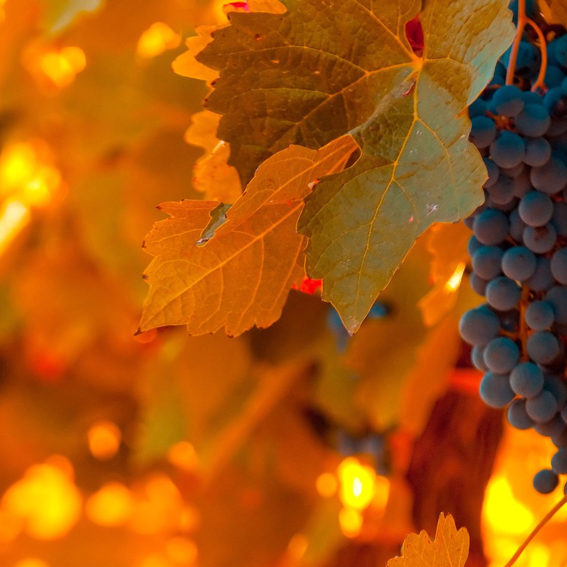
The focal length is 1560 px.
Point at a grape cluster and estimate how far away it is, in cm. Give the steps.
Position in the image: (538, 231)
Edges: (534, 485), (556, 33)
Span in pixels = sqrt((556 - 534)^2 + (485 - 33)^2) = 453 px
Physical span: about 15.8 cm
Distance = focal length * physical span / span in pixels = 1560 * 15.8 / 453 = 54.4 cm
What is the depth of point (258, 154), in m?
0.48
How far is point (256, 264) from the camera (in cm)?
50.4
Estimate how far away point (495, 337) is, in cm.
55.8
